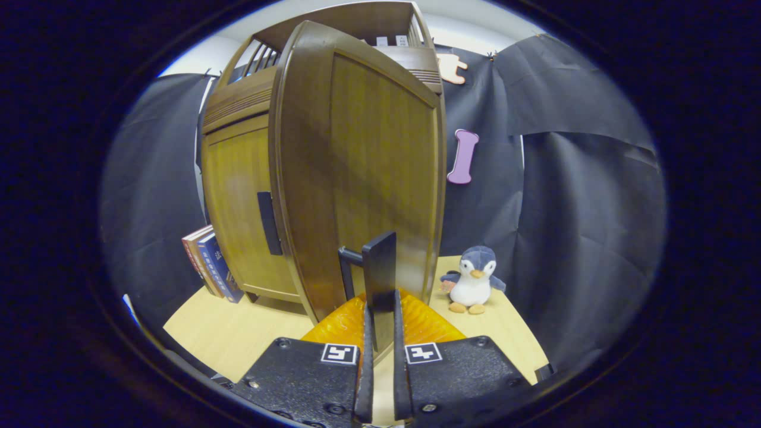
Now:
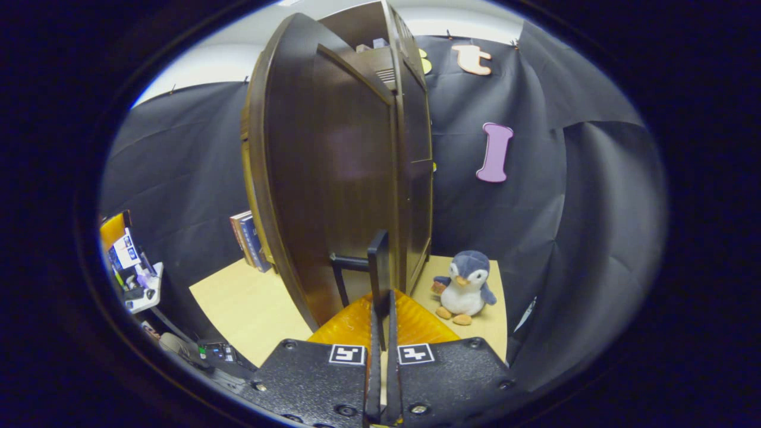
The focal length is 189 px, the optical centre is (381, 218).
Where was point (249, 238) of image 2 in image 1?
[212, 263]
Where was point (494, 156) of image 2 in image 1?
[462, 159]
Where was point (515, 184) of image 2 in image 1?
[478, 185]
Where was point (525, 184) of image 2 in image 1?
[486, 184]
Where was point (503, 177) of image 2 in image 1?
[468, 179]
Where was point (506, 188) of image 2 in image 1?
[470, 189]
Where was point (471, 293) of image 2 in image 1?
[482, 284]
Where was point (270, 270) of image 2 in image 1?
[243, 299]
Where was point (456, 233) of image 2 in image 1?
hidden
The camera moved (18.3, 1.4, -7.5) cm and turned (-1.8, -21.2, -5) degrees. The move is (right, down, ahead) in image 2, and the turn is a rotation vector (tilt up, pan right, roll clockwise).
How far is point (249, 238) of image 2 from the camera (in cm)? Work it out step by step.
Match in image 1: (212, 263)
Lens distortion: too large to triangulate
Depth by eye ≈ 62.6 cm
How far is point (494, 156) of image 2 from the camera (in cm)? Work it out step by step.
Match in image 1: (462, 159)
Lens distortion: too large to triangulate
Depth by eye ≈ 66.9 cm
